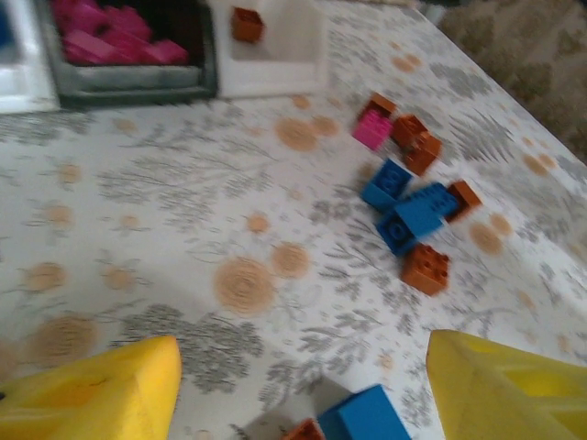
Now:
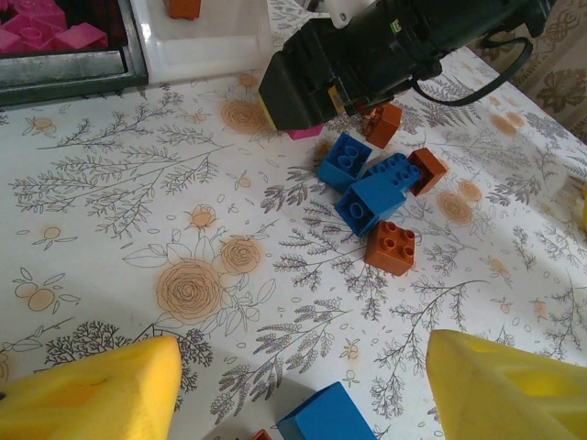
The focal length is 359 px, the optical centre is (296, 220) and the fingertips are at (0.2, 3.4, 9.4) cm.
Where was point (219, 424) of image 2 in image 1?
[266, 410]
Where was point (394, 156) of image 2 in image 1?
[433, 184]
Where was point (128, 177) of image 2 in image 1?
[195, 179]
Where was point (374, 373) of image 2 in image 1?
[406, 383]
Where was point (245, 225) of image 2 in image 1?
[294, 233]
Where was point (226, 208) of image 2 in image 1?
[278, 216]
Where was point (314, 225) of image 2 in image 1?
[355, 240]
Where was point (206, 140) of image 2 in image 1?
[263, 153]
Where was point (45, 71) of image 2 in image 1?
[137, 80]
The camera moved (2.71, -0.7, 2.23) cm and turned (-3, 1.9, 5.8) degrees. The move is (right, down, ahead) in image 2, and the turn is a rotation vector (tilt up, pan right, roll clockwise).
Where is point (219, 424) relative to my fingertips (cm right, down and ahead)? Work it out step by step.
Same point in image 1: (266, 410)
Lens distortion: small
Corrected for the turn = (266, 410) rotated by (3, -1.9, -5.8) degrees = (273, 390)
Parallax in x = 273 − 219 = 54 px
Pixels from centre = 273 − 296 = -23 px
Depth = (focal length × move right − pixels from centre × move ahead) / parallax = (359 × 2.71 − (-23) × 2.23) / 54 = (972.89 − (-51.29)) / 54 = 1024.18 / 54 = 19.0 cm
Right of the camera ≈ -4.1 cm
Down from the camera ≈ 11.0 cm
Offset = (right, down, depth) − fingertips = (-4.1, 11.0, 19.0) − (0.2, 3.4, 9.4) = (-4.3, 7.6, 9.6) cm
Would the fingertips close on that exact spot? no
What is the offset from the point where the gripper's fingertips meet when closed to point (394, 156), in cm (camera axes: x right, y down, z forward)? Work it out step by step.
Same point in image 1: (433, 184)
Lens distortion: small
Corrected for the turn = (433, 184) rotated by (3, -1.9, -5.8) degrees = (415, 152)
Parallax in x = 415 − 394 = 21 px
Pixels from centre = 415 − 296 = 119 px
Depth = (focal length × move right − pixels from centre × move ahead) / parallax = (359 × 2.71 − 119 × 2.23) / 21 = (972.89 − 265.37) / 21 = 707.52 / 21 = 33.7 cm
Right of the camera = (x − centre x) × depth / focal length = (394 − 296) × 33.7 / 359 = 9.2 cm
Down from the camera = (y − centre y) × depth / focal length = (156 − 220) × 33.7 / 359 = -6.0 cm
Offset = (right, down, depth) − fingertips = (9.2, -6.0, 33.7) − (0.2, 3.4, 9.4) = (9.0, -9.4, 24.3) cm
Would the fingertips close on that exact spot? no
